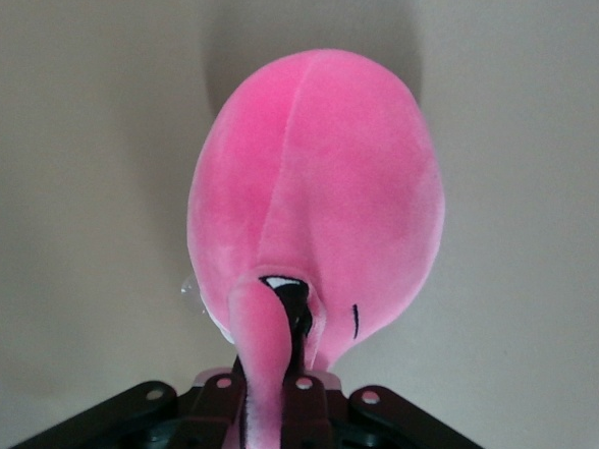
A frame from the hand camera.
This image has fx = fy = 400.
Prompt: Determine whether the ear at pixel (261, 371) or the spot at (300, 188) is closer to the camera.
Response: The closer one is the ear at pixel (261, 371).

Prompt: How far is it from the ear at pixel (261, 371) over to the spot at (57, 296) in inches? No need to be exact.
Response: It comes to 17 inches.

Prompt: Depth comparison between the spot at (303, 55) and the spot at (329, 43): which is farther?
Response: The spot at (329, 43) lies farther out.

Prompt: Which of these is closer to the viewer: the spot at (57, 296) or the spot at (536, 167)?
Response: I'd say the spot at (536, 167).

